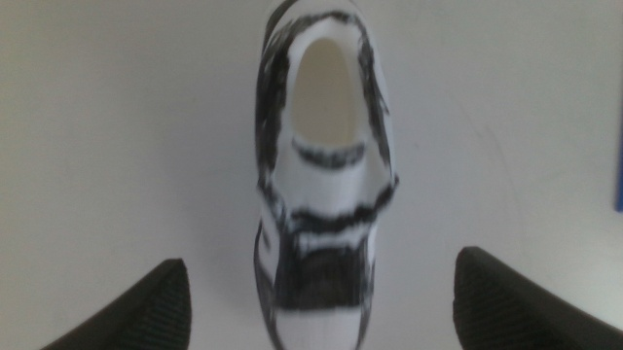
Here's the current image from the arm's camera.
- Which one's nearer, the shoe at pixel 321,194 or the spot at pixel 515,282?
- The spot at pixel 515,282 is nearer.
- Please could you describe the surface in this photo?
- A plain, pale grey surface
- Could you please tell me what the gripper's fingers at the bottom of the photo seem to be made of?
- Dark plastic or rubber
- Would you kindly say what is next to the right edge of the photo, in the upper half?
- A partly visible blue object
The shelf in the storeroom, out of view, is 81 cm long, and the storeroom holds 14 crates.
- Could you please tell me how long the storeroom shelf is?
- 81 cm
